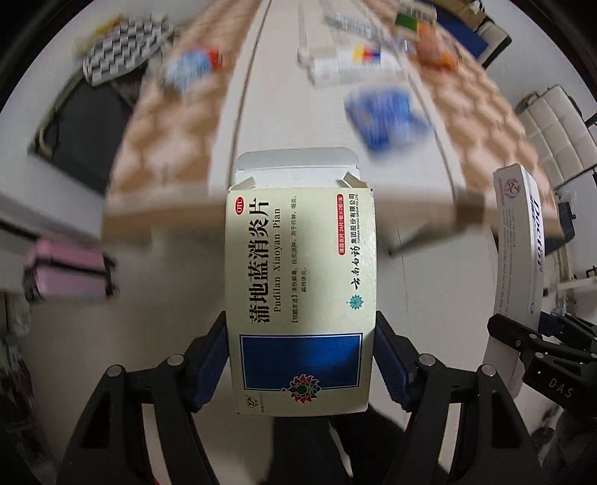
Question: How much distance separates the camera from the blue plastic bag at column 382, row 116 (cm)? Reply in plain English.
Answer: It's about 21.6 cm away.

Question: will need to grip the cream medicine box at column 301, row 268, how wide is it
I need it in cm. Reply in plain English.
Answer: The cream medicine box at column 301, row 268: about 7.0 cm.

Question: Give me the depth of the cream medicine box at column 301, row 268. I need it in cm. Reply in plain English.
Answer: 10.3 cm, roughly.

